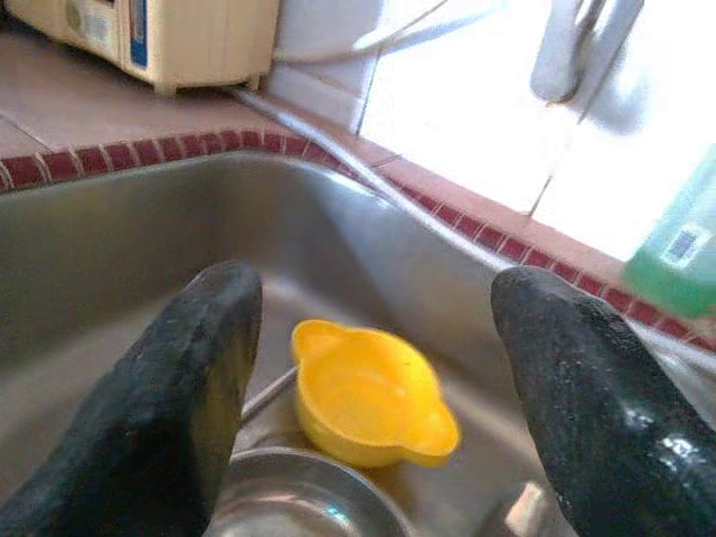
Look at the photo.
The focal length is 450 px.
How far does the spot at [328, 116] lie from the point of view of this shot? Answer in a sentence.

The spot at [328, 116] sits 0.480 metres from the camera.

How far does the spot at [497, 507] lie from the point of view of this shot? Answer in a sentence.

The spot at [497, 507] sits 0.319 metres from the camera.

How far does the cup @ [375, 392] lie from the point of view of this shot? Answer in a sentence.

The cup @ [375, 392] sits 0.358 metres from the camera.

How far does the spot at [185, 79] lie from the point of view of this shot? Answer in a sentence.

The spot at [185, 79] sits 0.378 metres from the camera.

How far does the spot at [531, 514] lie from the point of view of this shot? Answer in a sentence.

The spot at [531, 514] sits 0.297 metres from the camera.

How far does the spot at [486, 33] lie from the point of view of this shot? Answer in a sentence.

The spot at [486, 33] sits 0.376 metres from the camera.

